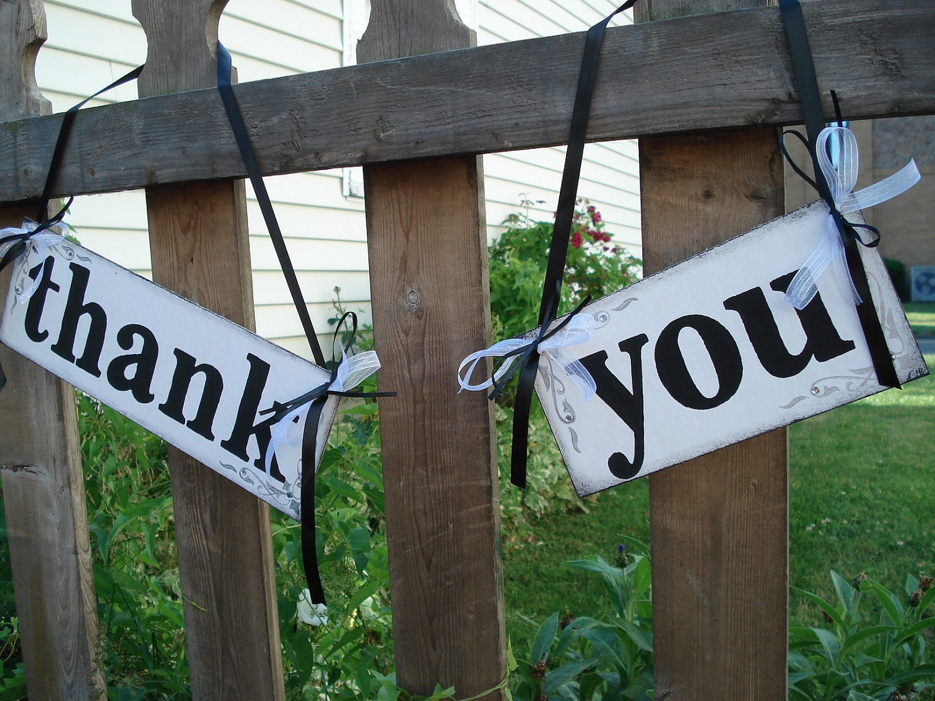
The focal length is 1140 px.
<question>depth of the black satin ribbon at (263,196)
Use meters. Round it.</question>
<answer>around 0.92 m</answer>
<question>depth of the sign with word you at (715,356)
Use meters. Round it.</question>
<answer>around 0.81 m</answer>
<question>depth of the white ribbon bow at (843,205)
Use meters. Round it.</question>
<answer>around 0.79 m</answer>
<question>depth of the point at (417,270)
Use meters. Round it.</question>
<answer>around 0.91 m</answer>
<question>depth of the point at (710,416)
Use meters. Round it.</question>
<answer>around 0.81 m</answer>
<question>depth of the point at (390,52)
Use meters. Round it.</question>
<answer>around 0.90 m</answer>
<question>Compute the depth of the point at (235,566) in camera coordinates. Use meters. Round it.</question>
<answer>around 1.02 m</answer>
